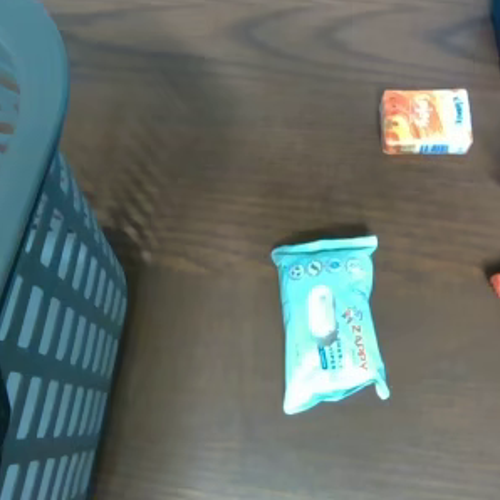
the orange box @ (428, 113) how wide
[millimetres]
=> 76 millimetres
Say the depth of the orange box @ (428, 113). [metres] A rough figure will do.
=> 0.48 metres
